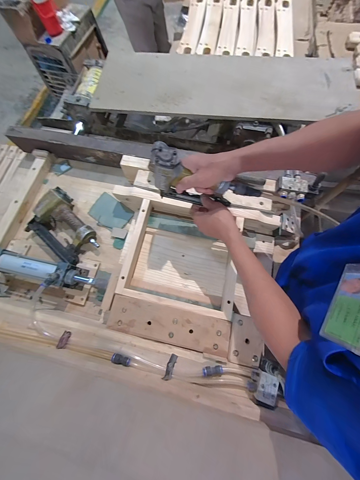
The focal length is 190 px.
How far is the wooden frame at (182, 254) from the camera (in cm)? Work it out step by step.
Endpoints: (126, 251), (236, 279)
Real size ≈ 31.4 cm
Apparent size = √((236 - 126)² + (279 - 251)²) = 114 px
Distance = focal length · real size / apparent size = 190 · 31.4 / 114 = 52.3 cm
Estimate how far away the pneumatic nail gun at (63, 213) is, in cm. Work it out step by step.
Endpoints: (40, 199), (97, 248)
Real size ≈ 22.5 cm
Apparent size = √((97 - 40)² + (248 - 199)²) = 75 px
Distance = focal length · real size / apparent size = 190 · 22.5 / 75 = 57.0 cm
